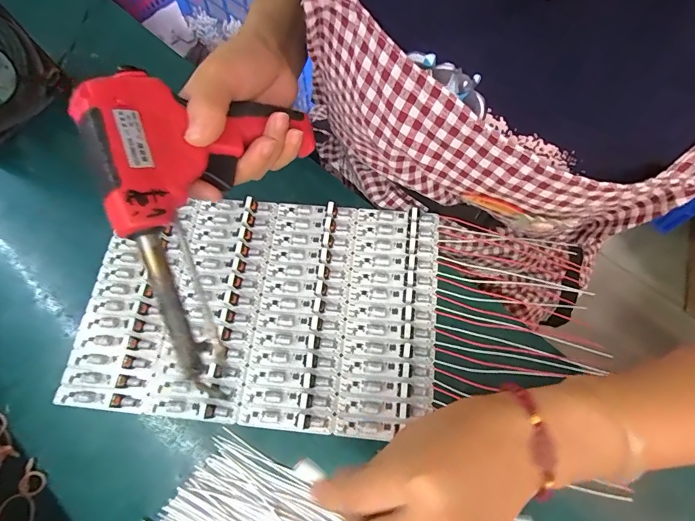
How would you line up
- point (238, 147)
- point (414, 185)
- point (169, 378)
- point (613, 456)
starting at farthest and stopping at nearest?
point (169, 378) > point (414, 185) > point (238, 147) > point (613, 456)

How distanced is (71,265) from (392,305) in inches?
11.37

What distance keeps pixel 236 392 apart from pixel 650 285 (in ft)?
3.896

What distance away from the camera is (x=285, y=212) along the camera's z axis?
0.375 metres

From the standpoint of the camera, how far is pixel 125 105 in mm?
221

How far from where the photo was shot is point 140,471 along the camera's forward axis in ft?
1.004

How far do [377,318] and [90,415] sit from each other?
24.1 cm

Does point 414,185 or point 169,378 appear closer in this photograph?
point 414,185

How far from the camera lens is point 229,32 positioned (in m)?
1.156

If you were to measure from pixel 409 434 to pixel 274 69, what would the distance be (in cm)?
25.8

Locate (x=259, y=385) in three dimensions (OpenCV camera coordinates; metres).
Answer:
(-0.069, 0.100, 0.320)

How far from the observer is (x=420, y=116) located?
0.754 ft

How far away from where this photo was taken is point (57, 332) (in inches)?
13.52

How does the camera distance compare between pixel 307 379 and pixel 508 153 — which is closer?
pixel 508 153

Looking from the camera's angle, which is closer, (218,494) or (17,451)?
(218,494)

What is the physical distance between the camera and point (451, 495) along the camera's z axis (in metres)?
0.179

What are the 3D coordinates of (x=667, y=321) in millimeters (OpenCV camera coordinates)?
(843, 159, 1015)

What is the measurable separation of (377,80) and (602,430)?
0.764 ft

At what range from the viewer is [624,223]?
0.266m

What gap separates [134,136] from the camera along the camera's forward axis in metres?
0.222

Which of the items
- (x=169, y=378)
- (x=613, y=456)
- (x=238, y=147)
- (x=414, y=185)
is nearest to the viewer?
(x=613, y=456)

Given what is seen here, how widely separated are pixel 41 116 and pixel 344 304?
388mm

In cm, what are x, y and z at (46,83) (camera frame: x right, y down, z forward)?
(-31.4, -18.5, 42.6)
